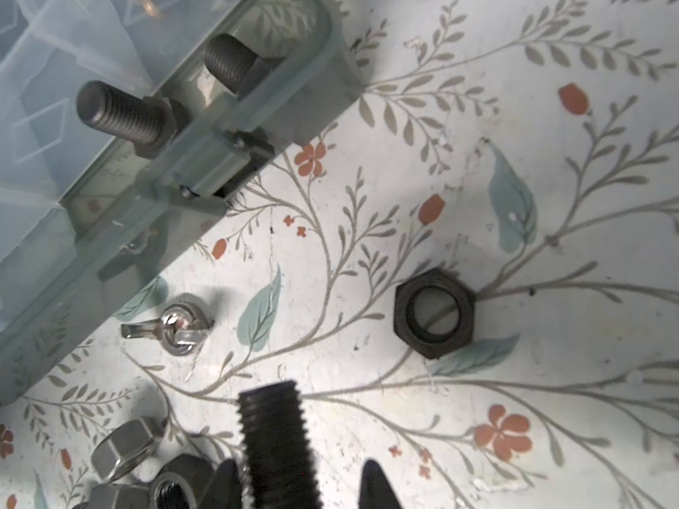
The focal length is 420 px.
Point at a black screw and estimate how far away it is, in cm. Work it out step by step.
Position in the image: (279, 467)
Edge pixels: (249, 477), (313, 469)
Apparent size = sqrt((313 - 249)**2 + (477 - 469)**2) = 64 px
Real size ~ 1.3 cm
Depth = focal length * real size / apparent size = 420 * 1.3 / 64 = 8.5 cm
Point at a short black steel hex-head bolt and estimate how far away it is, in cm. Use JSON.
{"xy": [149, 121], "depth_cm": 16.7}
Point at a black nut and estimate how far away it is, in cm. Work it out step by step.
Position in the image: (431, 344)
Edge pixels: (432, 358), (436, 268)
Apparent size = sqrt((436 - 432)**2 + (358 - 268)**2) = 90 px
Real size ~ 2.5 cm
Depth = focal length * real size / apparent size = 420 * 2.5 / 90 = 11.7 cm
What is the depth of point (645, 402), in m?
0.117
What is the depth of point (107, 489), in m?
0.168
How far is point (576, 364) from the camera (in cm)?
12.4
